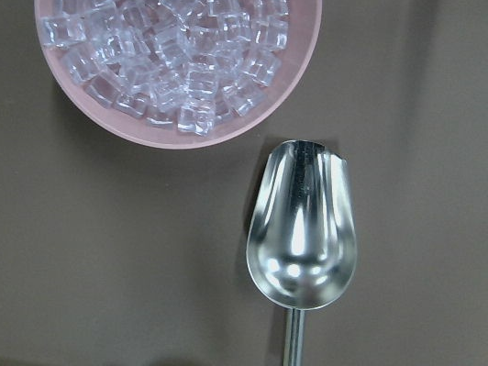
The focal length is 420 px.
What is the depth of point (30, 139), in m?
0.400
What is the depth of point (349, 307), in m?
0.423
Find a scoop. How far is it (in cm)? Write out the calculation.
Position in the image: (301, 251)
Edges: (247, 253), (356, 253)
Apparent size = 356 - 247 = 109 px
Physical size ≈ 9.8 cm
Depth = focal length × physical size / apparent size = 420 × 9.8 / 109 = 37.8 cm
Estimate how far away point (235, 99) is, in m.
0.328
